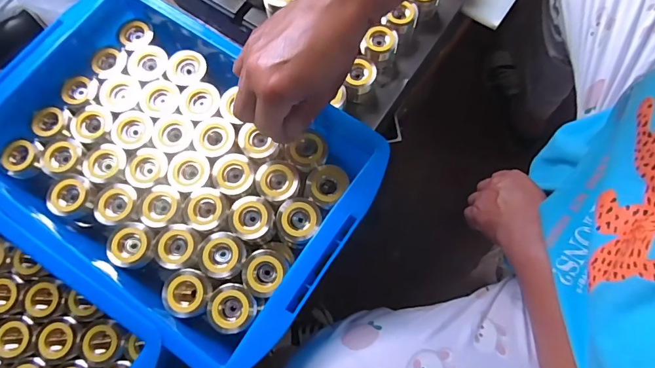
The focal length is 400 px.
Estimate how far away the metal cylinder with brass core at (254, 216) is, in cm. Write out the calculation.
Opposite edges: (252, 195), (252, 243)
Actual size ~ 4.5 cm
Size in the image = 243 - 195 = 48 px
Distance = focal length * actual size / size in the image = 400 * 4.5 / 48 = 37.5 cm
